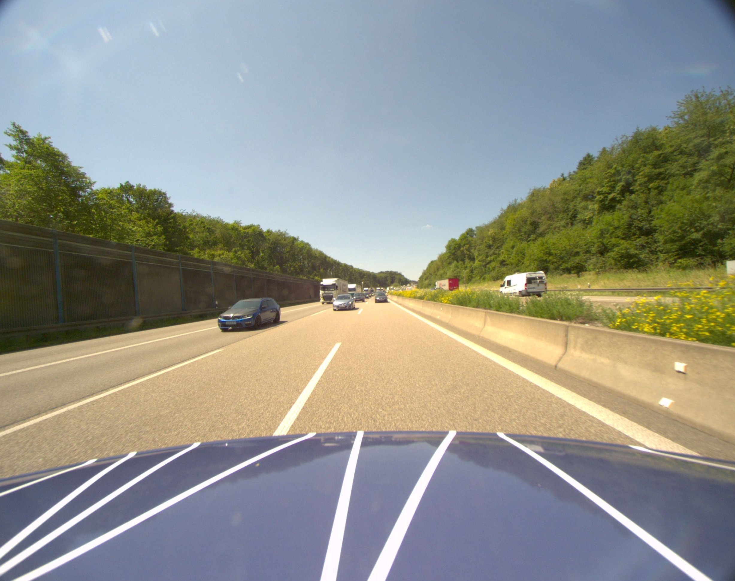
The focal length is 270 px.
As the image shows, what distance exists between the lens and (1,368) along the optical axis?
7.17 m

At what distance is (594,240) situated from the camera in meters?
37.7

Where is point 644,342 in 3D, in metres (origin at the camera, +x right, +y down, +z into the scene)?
(4.16, 0.79, 4.19)

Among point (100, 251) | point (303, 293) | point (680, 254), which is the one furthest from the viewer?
point (303, 293)

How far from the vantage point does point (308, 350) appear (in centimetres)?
805

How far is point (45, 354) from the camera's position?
9.00 meters

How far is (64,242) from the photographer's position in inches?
498

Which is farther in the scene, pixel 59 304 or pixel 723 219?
pixel 723 219

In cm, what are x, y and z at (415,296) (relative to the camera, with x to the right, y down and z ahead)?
(418, 59, 2402)

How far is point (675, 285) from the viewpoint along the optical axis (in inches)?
831

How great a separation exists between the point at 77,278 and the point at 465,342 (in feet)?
58.7

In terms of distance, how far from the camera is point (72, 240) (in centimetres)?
1299

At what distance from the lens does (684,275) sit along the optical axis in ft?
79.7

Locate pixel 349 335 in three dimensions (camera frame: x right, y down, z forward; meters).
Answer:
(-0.72, 1.76, 10.64)

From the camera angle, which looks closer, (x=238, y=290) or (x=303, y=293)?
(x=238, y=290)

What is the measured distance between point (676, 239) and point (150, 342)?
140 feet

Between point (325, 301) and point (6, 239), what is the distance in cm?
3247

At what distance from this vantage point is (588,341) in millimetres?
4346

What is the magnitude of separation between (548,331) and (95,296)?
63.9 ft

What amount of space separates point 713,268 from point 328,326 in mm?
35001

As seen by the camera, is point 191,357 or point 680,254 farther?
point 680,254

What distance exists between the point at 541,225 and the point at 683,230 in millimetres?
35136

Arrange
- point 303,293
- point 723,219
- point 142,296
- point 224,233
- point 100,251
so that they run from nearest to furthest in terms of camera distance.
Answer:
point 100,251 → point 142,296 → point 723,219 → point 303,293 → point 224,233
